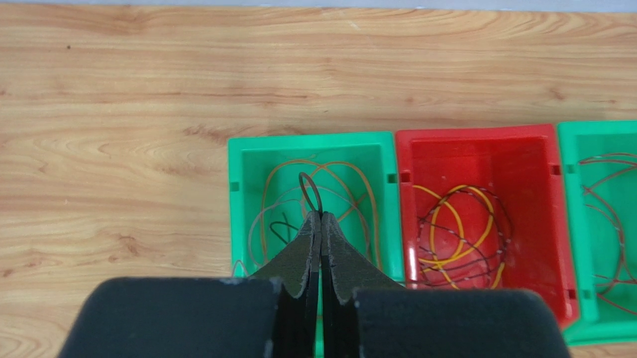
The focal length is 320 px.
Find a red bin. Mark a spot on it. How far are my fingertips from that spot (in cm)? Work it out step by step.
Where the fingertips would meet: at (321, 223), depth ≈ 14.9 cm
Red bin: at (500, 160), depth ≈ 29.0 cm
Forward = object depth - fingertip depth = 29.0 - 14.9 = 14.1 cm
Right of the fingertips ≈ 16.1 cm
Down from the fingertips ≈ -3.8 cm
Straight-line distance = √(forward² + right² + down²) = √(14.1² + 16.1² + (-3.8)²) = 21.7 cm
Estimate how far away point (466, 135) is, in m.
0.233
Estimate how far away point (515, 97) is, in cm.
32.0
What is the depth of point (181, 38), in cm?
32.1
